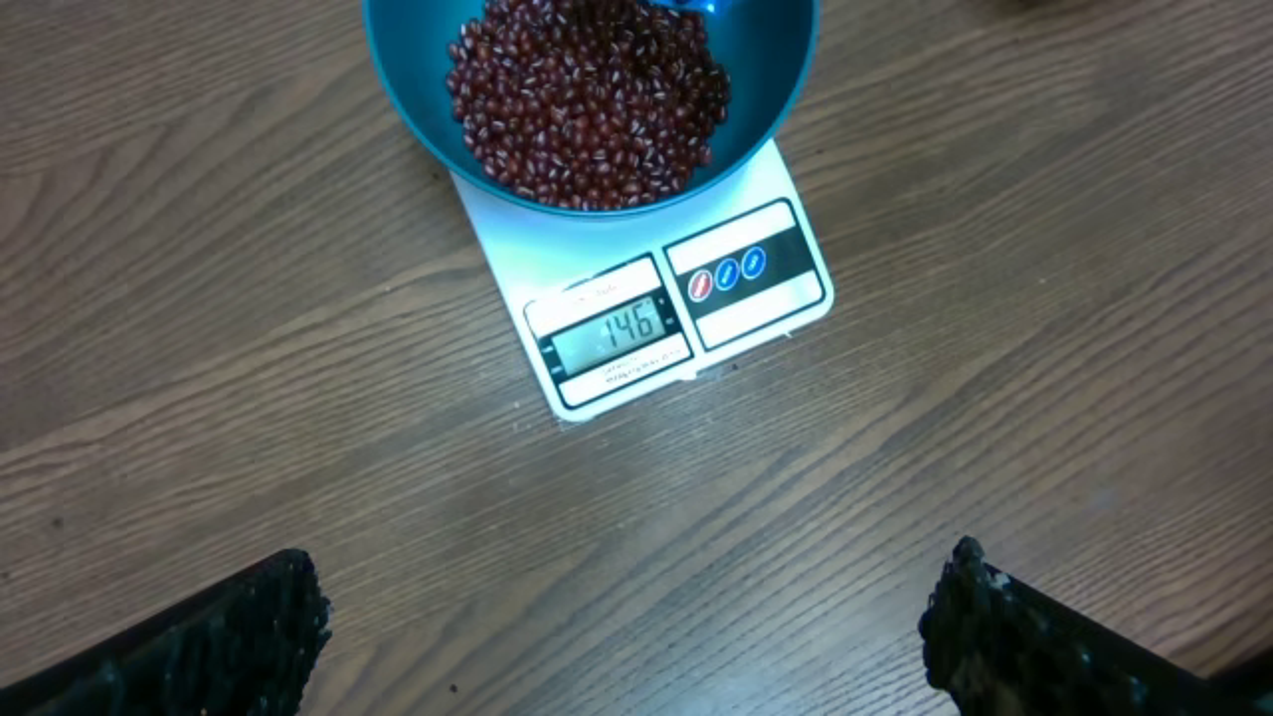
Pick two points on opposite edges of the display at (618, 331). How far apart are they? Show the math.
Actual span ≈ 5.2 cm
Opposite edges: (560, 357), (659, 314)
Span in pixels = √((659 - 560)² + (357 - 314)²) = 108 px
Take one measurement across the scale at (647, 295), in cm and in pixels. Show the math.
Actual span ≈ 15.2 cm
Opposite edges: (508, 303), (796, 192)
Span in pixels = √((796 - 508)² + (303 - 192)²) = 309 px
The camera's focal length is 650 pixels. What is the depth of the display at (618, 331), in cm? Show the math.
Depth = focal length × actual span / span in pixels = 650 × 5.2 / 108 = 31.3 cm
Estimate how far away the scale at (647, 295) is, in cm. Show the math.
Depth = focal length × actual span / span in pixels = 650 × 15.2 / 309 = 32.0 cm
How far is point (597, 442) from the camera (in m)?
0.329
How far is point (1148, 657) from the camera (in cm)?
6.5
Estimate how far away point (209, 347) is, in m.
0.320
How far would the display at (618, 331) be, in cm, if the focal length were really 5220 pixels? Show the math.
Depth = focal length × actual span / span in pixels = 5220 × 5.2 / 108 = 251.3 cm
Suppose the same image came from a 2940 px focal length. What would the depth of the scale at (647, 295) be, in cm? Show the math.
Depth = focal length × actual span / span in pixels = 2940 × 15.2 / 309 = 144.6 cm
